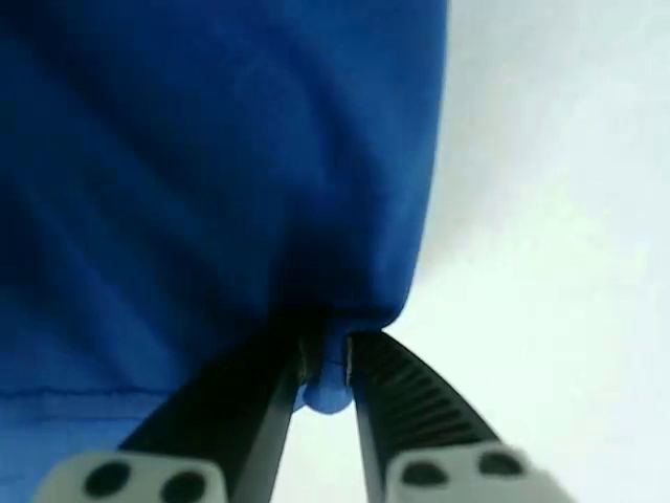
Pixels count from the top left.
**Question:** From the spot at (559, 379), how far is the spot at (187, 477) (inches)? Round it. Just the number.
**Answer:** 5

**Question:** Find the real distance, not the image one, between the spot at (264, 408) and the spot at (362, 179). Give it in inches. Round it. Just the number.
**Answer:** 2

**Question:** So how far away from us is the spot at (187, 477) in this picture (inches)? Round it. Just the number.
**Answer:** 3

